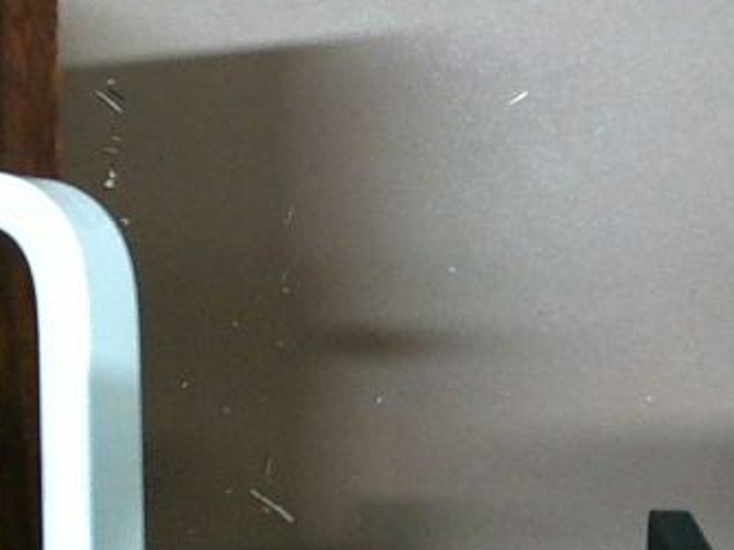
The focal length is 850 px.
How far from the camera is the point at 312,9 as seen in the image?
0.898 feet

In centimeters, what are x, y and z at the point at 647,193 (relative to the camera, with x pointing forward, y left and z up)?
(24.3, -8.3, 2.4)

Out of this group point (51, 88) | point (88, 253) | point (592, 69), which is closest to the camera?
point (88, 253)

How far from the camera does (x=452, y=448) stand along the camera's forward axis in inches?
10.41

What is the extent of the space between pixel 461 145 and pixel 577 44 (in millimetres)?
47

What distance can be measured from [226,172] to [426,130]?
0.225 feet

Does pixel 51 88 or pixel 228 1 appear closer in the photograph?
pixel 51 88

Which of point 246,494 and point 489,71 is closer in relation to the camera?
point 489,71

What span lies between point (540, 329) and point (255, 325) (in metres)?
0.093

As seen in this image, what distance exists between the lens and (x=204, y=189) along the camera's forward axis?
0.943ft

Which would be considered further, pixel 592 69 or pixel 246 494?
pixel 246 494

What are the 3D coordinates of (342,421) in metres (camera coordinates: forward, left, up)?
(0.275, 0.007, -0.046)

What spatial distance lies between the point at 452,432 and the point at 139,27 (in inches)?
6.72

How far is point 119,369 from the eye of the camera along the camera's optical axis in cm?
11.9

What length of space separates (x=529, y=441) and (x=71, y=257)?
175mm

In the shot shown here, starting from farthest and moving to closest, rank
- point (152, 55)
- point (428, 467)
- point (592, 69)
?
point (152, 55), point (428, 467), point (592, 69)

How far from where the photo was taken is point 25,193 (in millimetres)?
118

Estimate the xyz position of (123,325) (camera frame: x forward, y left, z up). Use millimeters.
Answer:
(120, 33, -7)

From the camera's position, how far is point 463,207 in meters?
0.261

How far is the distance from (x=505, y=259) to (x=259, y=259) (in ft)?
0.264

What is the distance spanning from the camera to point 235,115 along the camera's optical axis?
0.930 ft

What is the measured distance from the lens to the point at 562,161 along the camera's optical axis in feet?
0.823

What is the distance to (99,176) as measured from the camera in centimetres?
29.9
